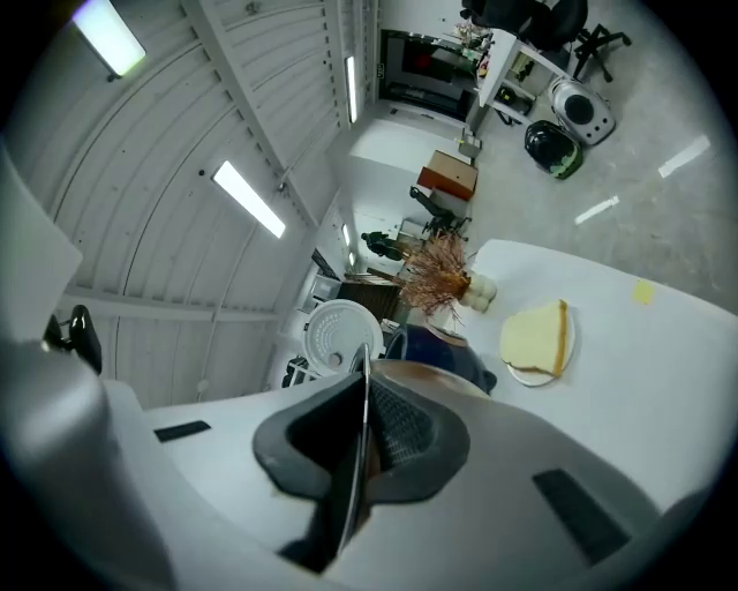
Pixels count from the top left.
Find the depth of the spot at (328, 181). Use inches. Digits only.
129.2

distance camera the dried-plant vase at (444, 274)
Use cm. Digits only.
38.0

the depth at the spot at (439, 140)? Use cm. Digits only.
275.3

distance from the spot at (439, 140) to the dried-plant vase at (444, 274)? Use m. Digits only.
4.030

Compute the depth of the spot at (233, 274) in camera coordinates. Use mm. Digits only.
1922

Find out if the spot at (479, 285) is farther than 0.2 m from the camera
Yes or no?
yes

